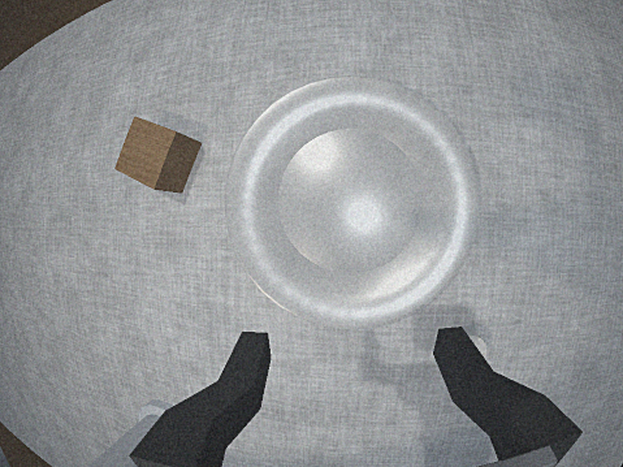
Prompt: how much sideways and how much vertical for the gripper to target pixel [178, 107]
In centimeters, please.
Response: 18.6 centimetres to the left; 10.8 centimetres up

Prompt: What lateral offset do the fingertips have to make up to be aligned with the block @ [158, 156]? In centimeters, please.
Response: 17.7 centimetres to the left

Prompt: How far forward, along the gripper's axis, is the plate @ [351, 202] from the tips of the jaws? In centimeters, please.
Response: roughly 20.5 centimetres

